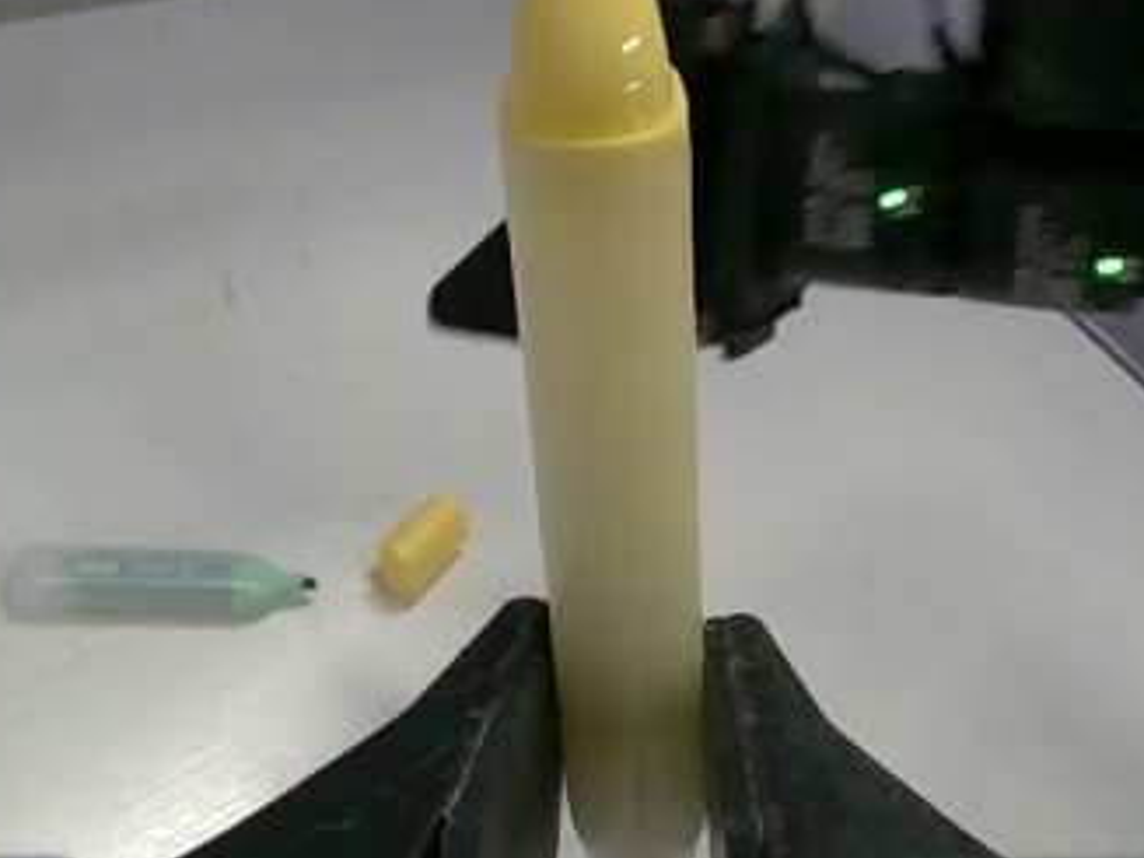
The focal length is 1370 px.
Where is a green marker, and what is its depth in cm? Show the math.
Location: (54, 586)
Edges: (5, 584), (313, 584)
Span in the image = 313 - 5 = 308 px
Actual span ≈ 10.3 cm
Depth = focal length · actual span / span in the image = 1370 · 10.3 / 308 = 45.8 cm
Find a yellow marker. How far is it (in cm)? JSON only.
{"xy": [596, 99], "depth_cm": 9.8}
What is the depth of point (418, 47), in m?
0.763
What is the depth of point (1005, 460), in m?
0.739
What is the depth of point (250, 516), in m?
0.526
